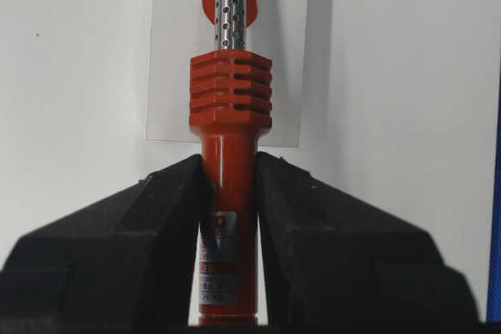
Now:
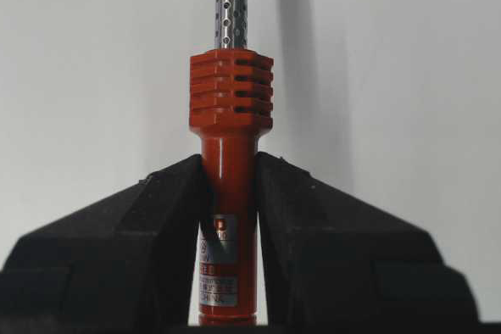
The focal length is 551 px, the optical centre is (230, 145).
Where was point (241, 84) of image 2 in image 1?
moved
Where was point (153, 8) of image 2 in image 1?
hidden
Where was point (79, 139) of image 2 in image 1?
hidden
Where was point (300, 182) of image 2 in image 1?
on the gripper
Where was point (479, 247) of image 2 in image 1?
out of view
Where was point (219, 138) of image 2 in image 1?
moved
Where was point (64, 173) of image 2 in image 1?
out of view
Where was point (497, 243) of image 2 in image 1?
out of view
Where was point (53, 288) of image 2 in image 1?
on the gripper
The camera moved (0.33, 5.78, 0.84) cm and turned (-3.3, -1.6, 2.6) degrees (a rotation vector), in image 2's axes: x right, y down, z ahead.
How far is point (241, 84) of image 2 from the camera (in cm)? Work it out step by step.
Match in image 1: it moved, so can't triangulate
Depth ≈ 15.2 cm
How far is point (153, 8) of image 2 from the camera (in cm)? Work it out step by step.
Match in image 1: hidden, so can't triangulate
Depth ≈ 20.3 cm
